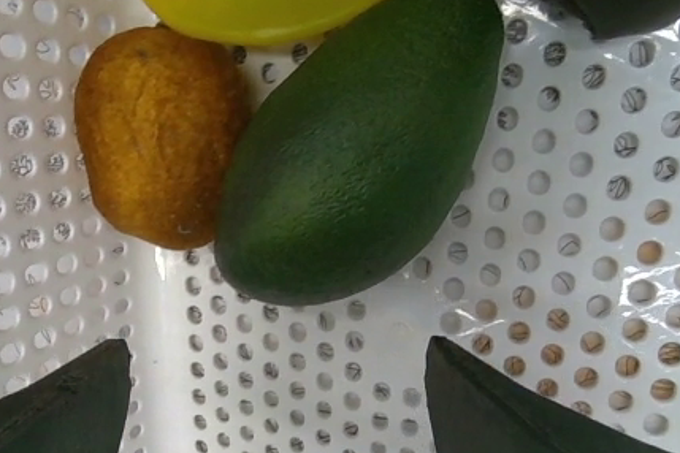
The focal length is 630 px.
### If you removed whichever of the yellow fruit @ column 160, row 100 or the green fruit @ column 351, row 165 is further right in the image, which would remain?
The yellow fruit.

### In this photo, which way should my eyes move to go from the green fruit @ column 351, row 165 to the yellow fruit @ column 160, row 100, left or right?
Left.

### In a vertically flipped version of this photo, is the white basket @ column 607, row 260 on the right or left?
Right.

### Which border of the image, left or right, is farther from the white basket @ column 607, row 260?
Left.

